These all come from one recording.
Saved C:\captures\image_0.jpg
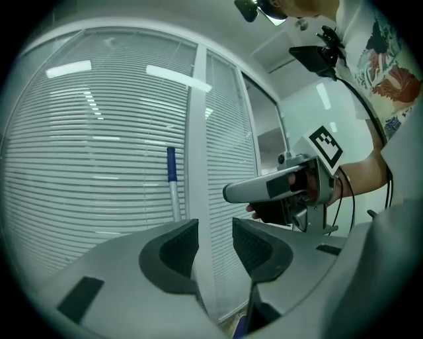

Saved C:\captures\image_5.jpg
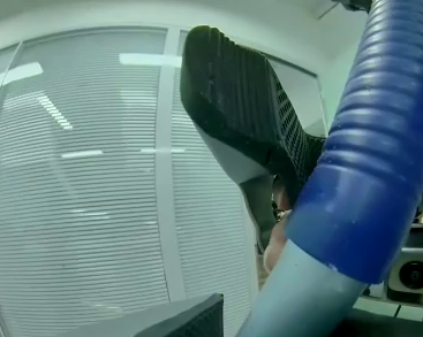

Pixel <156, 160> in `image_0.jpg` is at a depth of 357 mm.
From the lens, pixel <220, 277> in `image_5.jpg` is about 919 mm away.
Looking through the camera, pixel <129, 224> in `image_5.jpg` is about 895 mm away.
